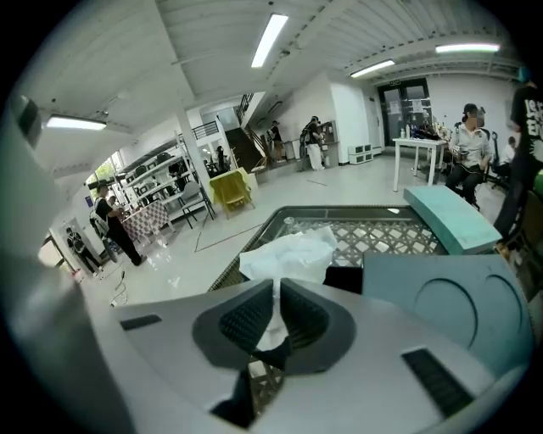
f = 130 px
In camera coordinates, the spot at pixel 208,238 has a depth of 1.774 meters.
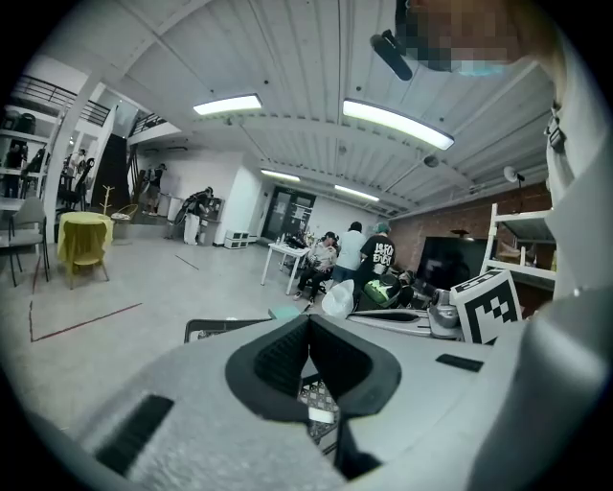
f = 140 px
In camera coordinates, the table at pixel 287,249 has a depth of 2.483 meters.
